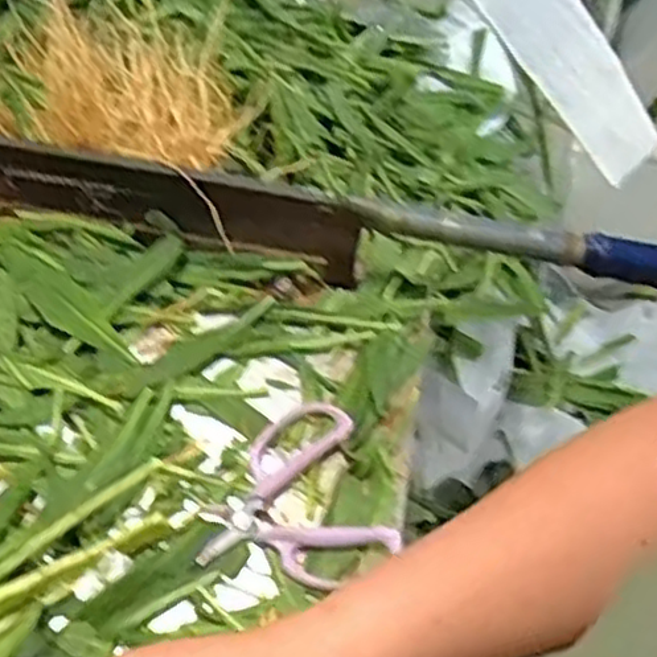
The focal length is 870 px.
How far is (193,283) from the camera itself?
722 millimetres

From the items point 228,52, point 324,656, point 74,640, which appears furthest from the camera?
point 228,52

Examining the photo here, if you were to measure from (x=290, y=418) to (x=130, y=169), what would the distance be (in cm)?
23.2

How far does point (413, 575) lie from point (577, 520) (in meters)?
0.080

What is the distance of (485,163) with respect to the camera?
1105mm

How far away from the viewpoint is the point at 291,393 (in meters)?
0.691

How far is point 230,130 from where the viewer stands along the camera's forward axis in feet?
2.510

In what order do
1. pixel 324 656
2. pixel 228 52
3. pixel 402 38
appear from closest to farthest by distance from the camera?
pixel 324 656
pixel 228 52
pixel 402 38

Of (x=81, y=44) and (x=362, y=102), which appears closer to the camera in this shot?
(x=81, y=44)

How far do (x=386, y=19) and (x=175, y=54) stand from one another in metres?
0.507

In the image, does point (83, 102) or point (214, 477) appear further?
point (83, 102)

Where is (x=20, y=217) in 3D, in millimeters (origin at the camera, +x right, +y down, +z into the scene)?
(-259, -94, 719)

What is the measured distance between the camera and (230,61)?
0.937 m

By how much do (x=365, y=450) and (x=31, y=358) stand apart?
269mm

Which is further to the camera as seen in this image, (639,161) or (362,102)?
(639,161)

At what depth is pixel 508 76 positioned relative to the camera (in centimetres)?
118.5

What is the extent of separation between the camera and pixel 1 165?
0.702 m

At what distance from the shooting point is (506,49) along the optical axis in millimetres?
1195

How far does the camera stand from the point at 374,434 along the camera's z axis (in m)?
0.660

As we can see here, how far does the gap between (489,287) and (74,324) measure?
49.7cm

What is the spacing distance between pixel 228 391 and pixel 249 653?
0.365 m

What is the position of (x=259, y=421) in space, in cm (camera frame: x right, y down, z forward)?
(-5.3, 7.2, 67.3)

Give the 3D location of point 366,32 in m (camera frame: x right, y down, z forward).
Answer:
(0.048, -0.371, 1.089)
